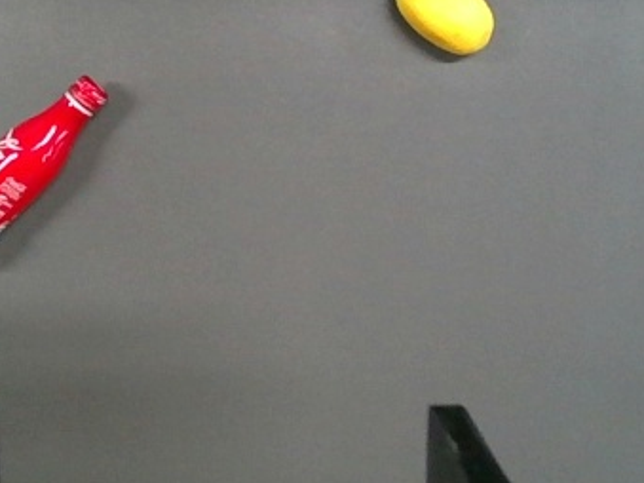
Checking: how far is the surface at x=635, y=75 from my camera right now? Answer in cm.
59.8
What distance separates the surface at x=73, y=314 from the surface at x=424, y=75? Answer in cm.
33.7
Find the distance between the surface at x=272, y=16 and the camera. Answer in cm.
56.2
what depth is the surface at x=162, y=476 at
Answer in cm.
64.3
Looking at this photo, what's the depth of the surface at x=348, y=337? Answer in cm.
62.8
